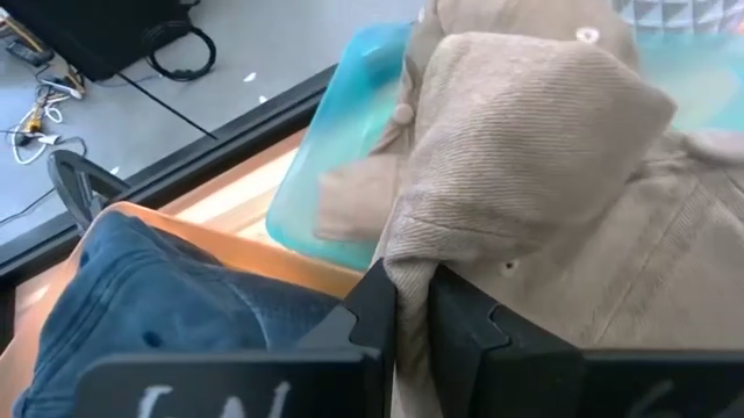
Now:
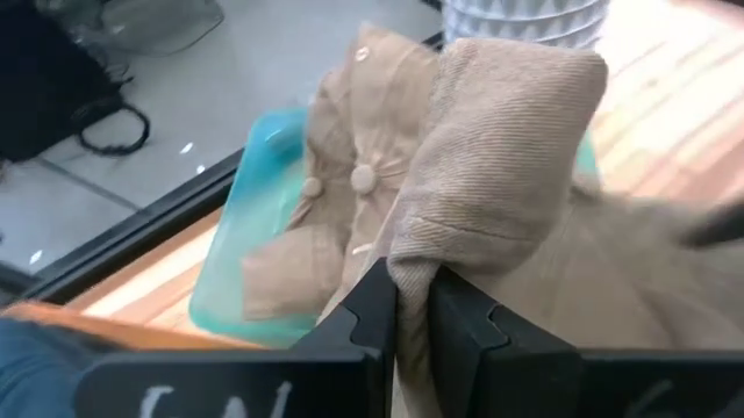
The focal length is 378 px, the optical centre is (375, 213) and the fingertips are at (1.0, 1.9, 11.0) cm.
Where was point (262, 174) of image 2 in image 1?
[351, 94]
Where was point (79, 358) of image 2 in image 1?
[176, 258]
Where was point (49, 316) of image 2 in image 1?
[147, 217]
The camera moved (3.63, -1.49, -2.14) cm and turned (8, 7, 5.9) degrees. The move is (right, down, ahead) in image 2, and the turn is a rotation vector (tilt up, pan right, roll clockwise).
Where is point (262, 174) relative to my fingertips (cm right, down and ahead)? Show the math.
Match in image 1: (351, 94)
Lens distortion: small
Without the rotation = (351, 94) rotated by (-8, -7, -5.9) degrees = (296, 154)
Disparity in x = 296 - 262 = 34 px
Pixels from centre = 296 - 375 = -79 px
Depth = (focal length * move right - pixels from centre * move ahead) / disparity = (378 * 3.63 - (-79) * (-2.14)) / 34 = (1372.14 - 169.06) / 34 = 1203.08 / 34 = 35.4 cm
Right of the camera = (x - centre x) * depth / focal length = (262 - 375) * 35.4 / 378 = -10.6 cm
Down from the camera = (y - centre y) * depth / focal length = (174 - 213) * 35.4 / 378 = -3.7 cm
Offset = (right, down, depth) - fingertips = (-10.6, -3.7, 35.4) - (1.0, 1.9, 11.0) = (-11.6, -5.6, 24.4) cm
If I closed now, would that point be between the fingertips? no
